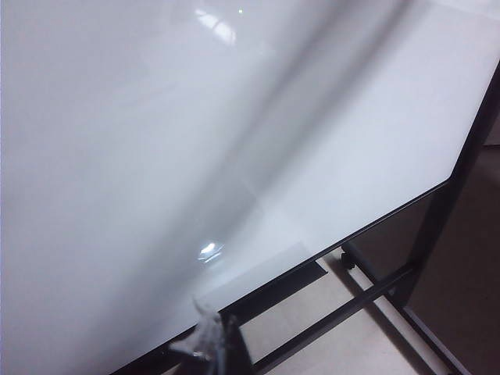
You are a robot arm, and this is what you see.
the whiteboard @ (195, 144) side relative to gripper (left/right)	left
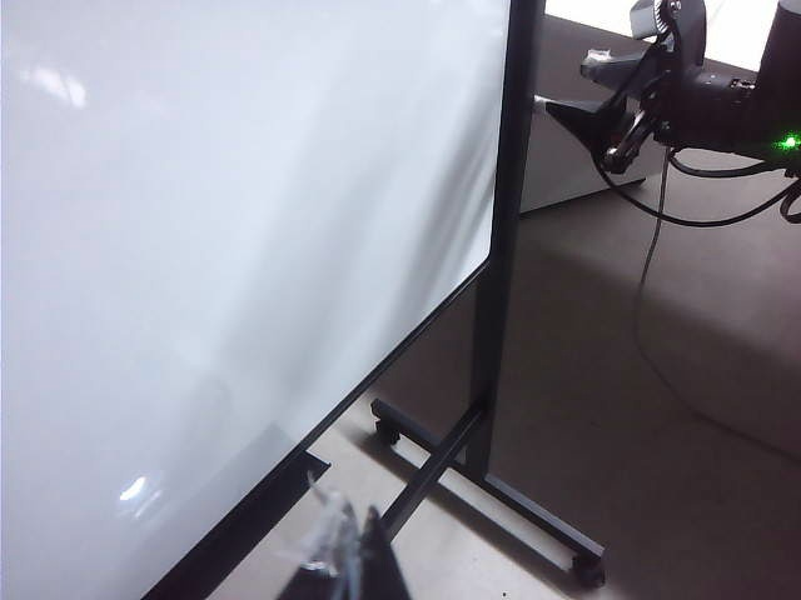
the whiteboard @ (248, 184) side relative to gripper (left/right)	left
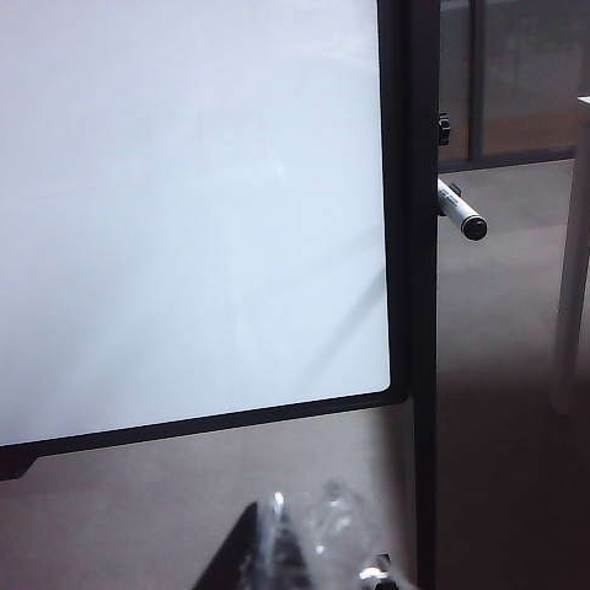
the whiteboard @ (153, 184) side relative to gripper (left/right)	left
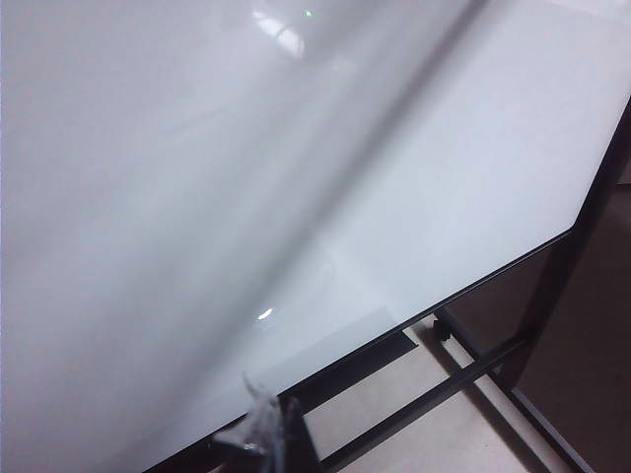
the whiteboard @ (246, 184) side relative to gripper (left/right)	left
